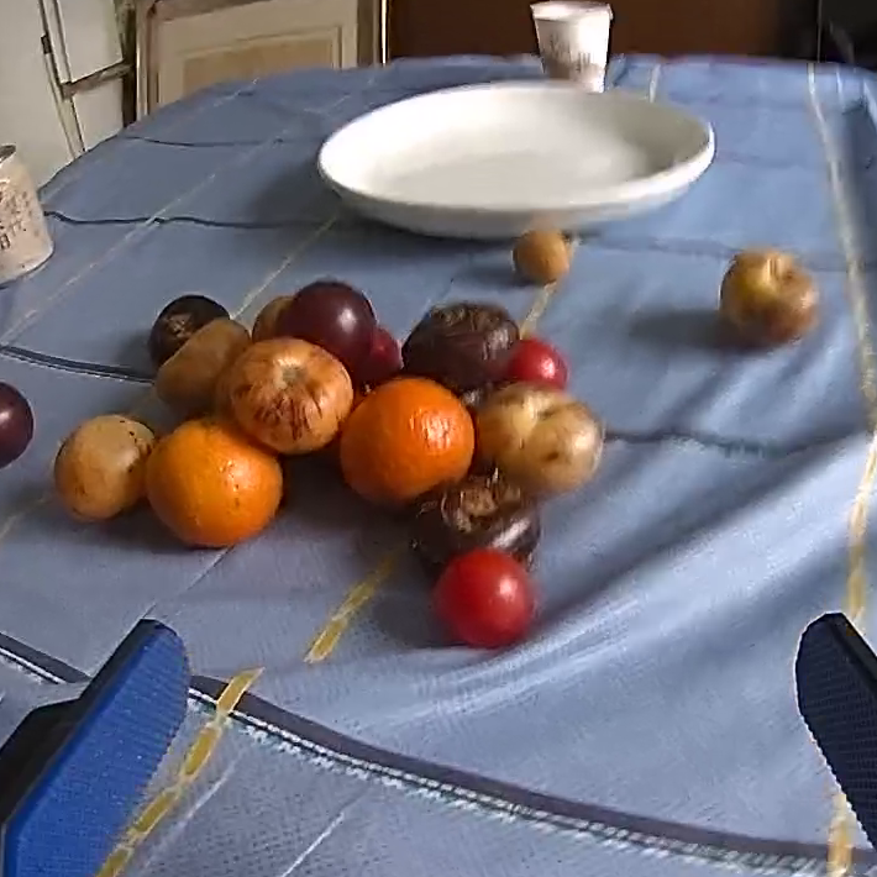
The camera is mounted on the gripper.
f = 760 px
Say which is nearer to the lens: the wide white oval plate or the white paper cup.
Answer: the wide white oval plate
Which has the larger depth value, the dark brown wrinkled fruit located at (x=460, y=346) or the small glossy red tomato located at (x=487, y=603)?
Answer: the dark brown wrinkled fruit
Give your best guess for how wide the small glossy red tomato located at (x=487, y=603) is. Measure in inches. Round it.
Answer: about 1 inch
Estimate, in the real 3D scene, the distance from the dark brown wrinkled fruit located at (x=460, y=346) to the wide white oval plate located at (x=493, y=157). Measure in inches. Round it.
Answer: about 12 inches
